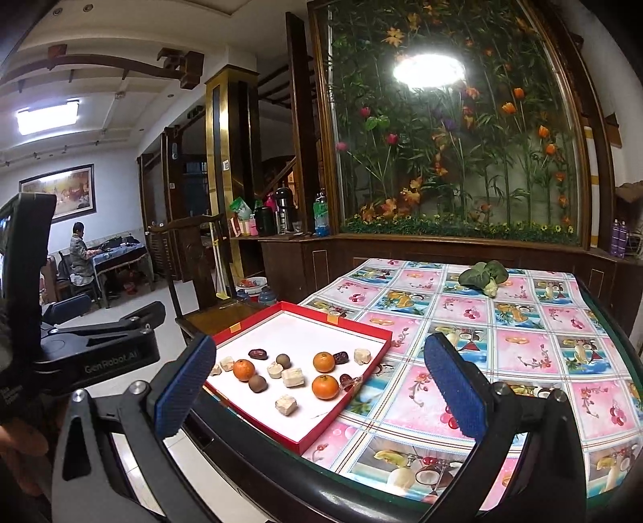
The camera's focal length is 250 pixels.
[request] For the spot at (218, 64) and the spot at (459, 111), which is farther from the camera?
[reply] spot at (218, 64)
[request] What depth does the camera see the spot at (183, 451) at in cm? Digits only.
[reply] 79.4
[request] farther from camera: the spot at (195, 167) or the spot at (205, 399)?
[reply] spot at (195, 167)
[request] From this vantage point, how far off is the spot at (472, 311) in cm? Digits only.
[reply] 47.3
